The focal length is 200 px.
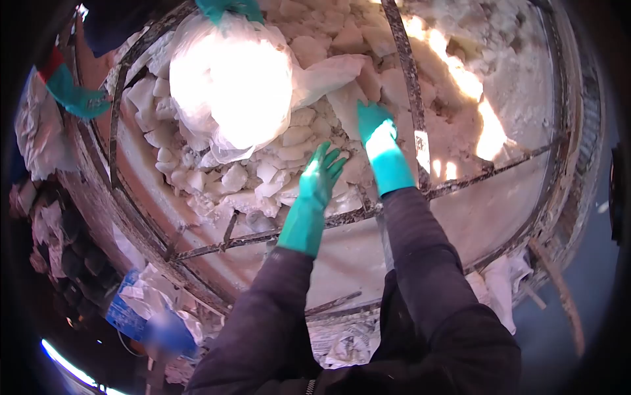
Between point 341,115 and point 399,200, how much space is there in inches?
12.92

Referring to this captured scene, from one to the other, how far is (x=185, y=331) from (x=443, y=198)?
2.143 metres

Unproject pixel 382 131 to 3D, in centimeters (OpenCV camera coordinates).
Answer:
(14.4, -13.9, 40.7)

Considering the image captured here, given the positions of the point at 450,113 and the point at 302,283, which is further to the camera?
the point at 450,113

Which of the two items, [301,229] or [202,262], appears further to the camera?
[202,262]

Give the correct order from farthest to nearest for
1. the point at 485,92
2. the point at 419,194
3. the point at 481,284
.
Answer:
1. the point at 481,284
2. the point at 485,92
3. the point at 419,194

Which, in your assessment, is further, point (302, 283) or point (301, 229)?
point (301, 229)

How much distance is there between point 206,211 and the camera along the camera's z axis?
793 millimetres

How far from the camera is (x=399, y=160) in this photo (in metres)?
0.377

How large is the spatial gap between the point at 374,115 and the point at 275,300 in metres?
0.447

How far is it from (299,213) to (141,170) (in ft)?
2.686

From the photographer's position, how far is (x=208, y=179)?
2.385ft

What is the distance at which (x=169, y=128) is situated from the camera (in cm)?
64.0

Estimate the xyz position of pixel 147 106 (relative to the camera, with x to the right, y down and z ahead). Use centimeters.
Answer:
(-62.2, -32.8, 49.4)

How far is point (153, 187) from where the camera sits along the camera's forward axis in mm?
711

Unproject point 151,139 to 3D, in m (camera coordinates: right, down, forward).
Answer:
(-0.643, -0.219, 0.576)

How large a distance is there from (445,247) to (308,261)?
25.9 centimetres

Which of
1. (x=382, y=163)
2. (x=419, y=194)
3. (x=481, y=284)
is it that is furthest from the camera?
(x=481, y=284)

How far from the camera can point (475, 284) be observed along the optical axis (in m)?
0.932

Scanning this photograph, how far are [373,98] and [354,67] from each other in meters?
0.181

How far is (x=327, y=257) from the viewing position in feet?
3.278

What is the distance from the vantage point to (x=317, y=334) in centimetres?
129.7

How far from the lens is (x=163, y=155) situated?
648 millimetres
